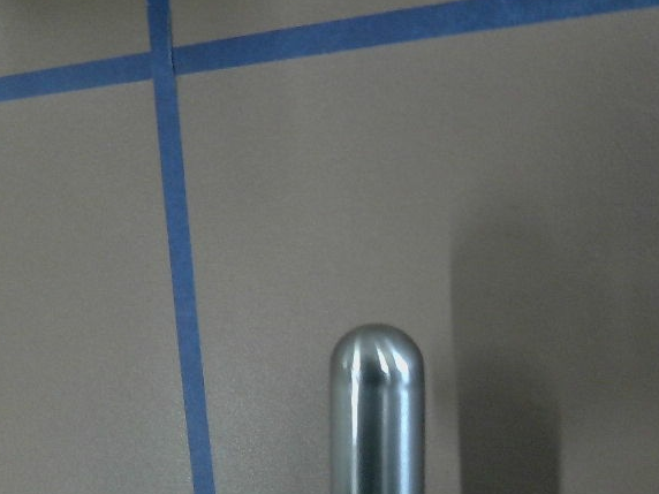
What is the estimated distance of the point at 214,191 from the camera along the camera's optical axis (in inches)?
7.68

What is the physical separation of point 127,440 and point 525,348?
6.53 inches

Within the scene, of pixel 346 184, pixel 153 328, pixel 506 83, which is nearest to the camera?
pixel 506 83

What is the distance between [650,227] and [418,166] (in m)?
0.068

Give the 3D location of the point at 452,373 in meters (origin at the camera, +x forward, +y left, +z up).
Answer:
(0.173, -0.040, -0.041)

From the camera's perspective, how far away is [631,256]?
5.93 inches

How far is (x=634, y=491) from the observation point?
15.9 centimetres

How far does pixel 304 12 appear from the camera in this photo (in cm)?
17.4

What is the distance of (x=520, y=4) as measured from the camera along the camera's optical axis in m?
0.152

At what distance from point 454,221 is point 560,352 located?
0.051 metres

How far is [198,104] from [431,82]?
0.273 ft

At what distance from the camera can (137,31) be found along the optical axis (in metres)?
0.197

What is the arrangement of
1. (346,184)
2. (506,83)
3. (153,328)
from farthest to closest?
(153,328) → (346,184) → (506,83)

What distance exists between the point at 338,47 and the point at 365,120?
0.025 metres

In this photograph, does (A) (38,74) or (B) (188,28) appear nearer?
(B) (188,28)

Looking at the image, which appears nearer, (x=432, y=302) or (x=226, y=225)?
(x=432, y=302)

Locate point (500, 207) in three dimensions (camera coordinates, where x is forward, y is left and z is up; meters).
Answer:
(0.161, -0.052, 0.012)

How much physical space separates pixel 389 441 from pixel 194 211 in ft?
0.376

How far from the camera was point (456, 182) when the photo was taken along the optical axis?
0.165 metres

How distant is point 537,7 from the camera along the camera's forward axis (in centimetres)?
15.1

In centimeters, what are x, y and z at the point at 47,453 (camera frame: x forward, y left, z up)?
(24.4, 12.8, -9.3)

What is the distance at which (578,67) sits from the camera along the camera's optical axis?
5.86 inches
